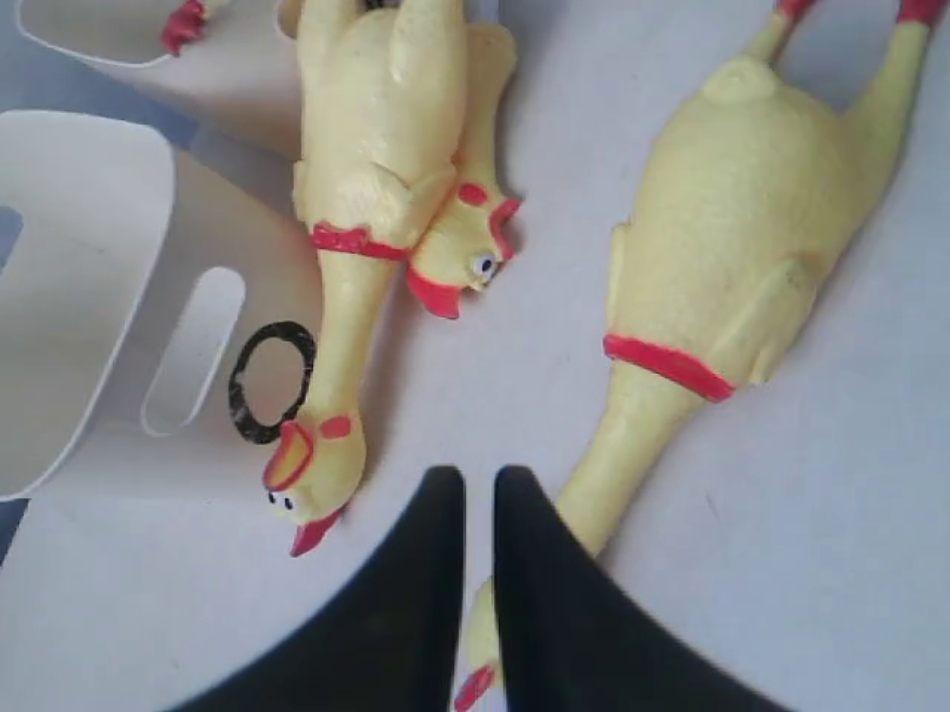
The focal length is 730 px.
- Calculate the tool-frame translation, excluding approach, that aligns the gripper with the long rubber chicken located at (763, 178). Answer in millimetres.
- 103mm right and 27mm up
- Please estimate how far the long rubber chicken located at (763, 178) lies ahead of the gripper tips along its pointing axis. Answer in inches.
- 6.5in
